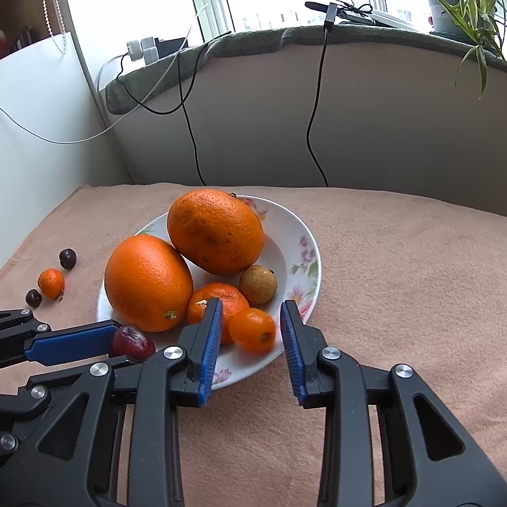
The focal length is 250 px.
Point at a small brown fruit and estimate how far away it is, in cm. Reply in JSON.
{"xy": [258, 284], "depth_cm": 16.1}
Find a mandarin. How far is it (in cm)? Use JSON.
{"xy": [233, 302], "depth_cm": 15.0}
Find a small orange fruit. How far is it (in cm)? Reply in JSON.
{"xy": [252, 330], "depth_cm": 12.4}
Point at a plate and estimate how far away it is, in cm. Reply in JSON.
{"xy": [308, 248], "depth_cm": 17.2}
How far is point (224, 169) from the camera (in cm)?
46.2
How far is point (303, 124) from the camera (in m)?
0.347
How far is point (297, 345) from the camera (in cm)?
8.5
